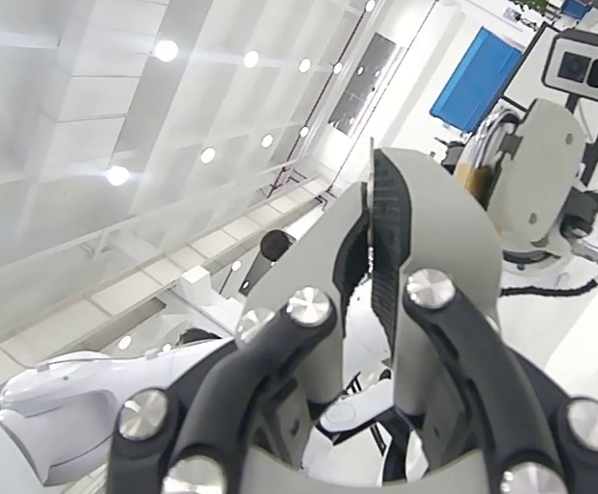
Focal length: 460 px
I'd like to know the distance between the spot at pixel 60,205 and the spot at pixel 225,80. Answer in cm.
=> approx. 209 cm
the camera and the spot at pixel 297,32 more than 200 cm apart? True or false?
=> true
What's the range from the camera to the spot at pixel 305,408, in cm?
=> approx. 9 cm
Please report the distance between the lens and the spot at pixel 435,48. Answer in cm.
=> approx. 609 cm
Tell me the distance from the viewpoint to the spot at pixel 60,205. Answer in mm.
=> approx. 4106 mm
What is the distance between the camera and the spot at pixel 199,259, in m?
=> approx. 6.14 m
